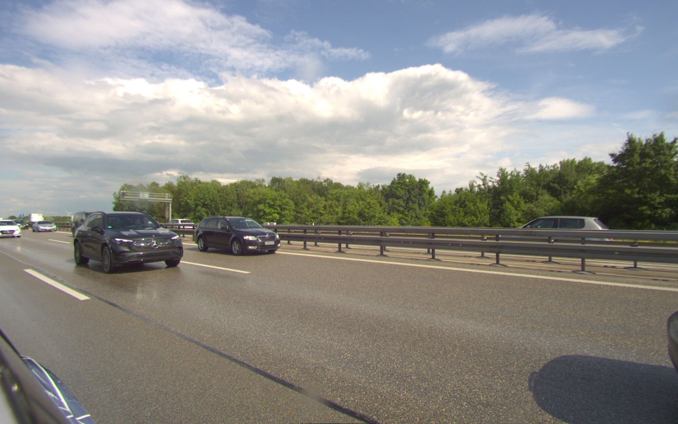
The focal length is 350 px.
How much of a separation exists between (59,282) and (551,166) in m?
70.0

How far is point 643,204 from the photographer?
90.0 ft

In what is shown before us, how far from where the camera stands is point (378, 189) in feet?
248

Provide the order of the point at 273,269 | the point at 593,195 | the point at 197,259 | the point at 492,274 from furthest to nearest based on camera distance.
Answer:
the point at 593,195 > the point at 197,259 > the point at 273,269 > the point at 492,274

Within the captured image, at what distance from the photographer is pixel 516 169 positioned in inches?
2098

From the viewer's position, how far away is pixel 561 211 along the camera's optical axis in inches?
1234

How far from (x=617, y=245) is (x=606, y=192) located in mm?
23492

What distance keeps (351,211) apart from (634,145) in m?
40.8

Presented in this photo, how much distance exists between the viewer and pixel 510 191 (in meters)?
52.5

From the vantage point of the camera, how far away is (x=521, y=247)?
941 cm

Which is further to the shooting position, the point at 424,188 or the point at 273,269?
the point at 424,188

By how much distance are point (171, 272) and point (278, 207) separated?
65.2 meters

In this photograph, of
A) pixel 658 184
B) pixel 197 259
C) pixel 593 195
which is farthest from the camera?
pixel 593 195

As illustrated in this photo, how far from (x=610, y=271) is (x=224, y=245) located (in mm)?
12294

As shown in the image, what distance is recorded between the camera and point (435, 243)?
1104 centimetres

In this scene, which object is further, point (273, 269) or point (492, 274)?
point (273, 269)

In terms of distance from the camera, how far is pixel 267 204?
6740 centimetres

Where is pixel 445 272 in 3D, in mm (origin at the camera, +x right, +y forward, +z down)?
(2769, 8765, 1497)

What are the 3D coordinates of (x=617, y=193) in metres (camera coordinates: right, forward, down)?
(23.93, 29.69, -1.45)

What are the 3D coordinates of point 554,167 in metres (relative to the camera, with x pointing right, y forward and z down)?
(38.47, 61.30, -7.34)

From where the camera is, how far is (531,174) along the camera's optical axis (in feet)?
199

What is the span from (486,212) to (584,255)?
1748 inches

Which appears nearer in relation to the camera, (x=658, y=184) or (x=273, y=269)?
(x=273, y=269)
